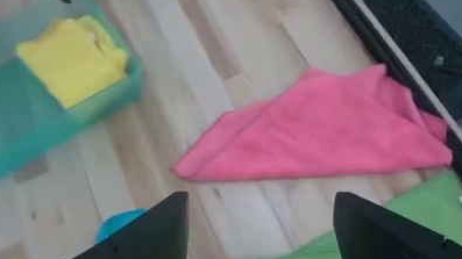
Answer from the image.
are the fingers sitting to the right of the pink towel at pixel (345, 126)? no
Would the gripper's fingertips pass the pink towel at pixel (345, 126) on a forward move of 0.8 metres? yes
